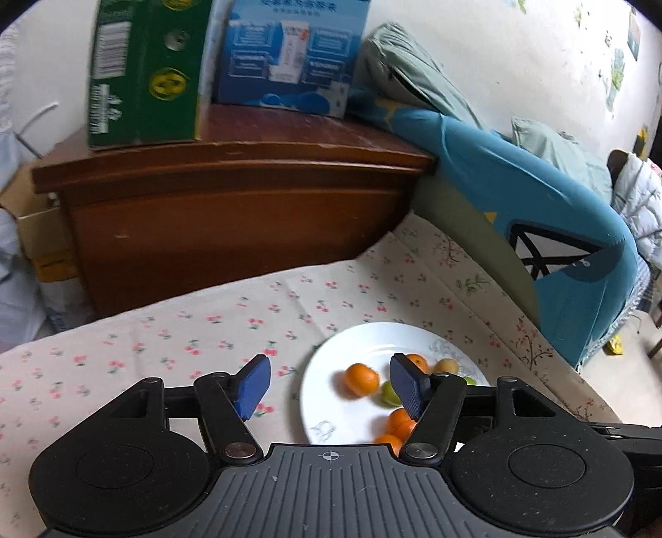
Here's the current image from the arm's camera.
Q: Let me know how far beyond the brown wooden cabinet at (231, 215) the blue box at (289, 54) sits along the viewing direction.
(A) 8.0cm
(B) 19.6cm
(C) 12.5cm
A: A
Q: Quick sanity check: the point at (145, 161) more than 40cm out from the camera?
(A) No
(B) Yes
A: A
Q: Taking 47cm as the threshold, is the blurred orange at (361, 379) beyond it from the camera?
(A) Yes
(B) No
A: B
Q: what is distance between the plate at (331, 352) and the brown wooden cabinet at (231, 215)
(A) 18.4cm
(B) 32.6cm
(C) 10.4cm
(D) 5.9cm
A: A
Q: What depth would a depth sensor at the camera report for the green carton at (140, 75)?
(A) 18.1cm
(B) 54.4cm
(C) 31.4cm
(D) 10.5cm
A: A
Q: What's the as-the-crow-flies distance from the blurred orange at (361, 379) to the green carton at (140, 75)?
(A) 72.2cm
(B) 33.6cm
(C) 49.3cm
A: B
